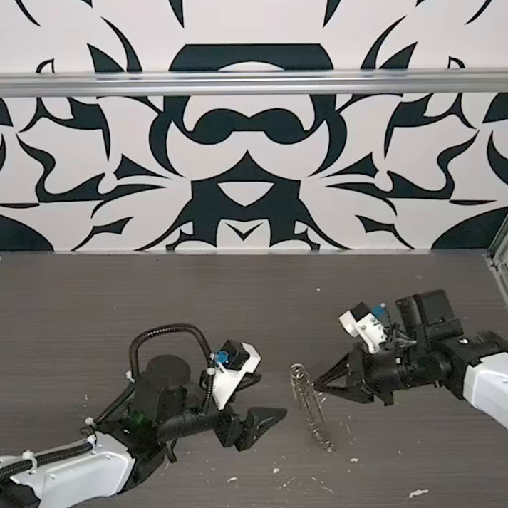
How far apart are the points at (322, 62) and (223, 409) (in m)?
0.619
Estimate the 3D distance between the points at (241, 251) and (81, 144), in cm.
42.4
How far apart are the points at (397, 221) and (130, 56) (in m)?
0.667
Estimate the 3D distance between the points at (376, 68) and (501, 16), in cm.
20.3
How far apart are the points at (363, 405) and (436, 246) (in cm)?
64.1
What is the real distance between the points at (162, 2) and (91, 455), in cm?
70.2
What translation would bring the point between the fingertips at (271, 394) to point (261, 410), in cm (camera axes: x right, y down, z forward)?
-1.9, 1.2, -6.7
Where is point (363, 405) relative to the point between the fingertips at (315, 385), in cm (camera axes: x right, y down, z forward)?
6.3, 2.5, -3.7
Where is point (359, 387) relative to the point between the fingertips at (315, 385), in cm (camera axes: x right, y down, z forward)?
4.2, -0.9, -9.3
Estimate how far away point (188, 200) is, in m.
1.165
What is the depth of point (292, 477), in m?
0.907
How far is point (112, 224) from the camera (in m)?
1.214
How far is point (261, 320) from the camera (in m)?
1.115
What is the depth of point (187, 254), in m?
1.255
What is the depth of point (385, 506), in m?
0.876
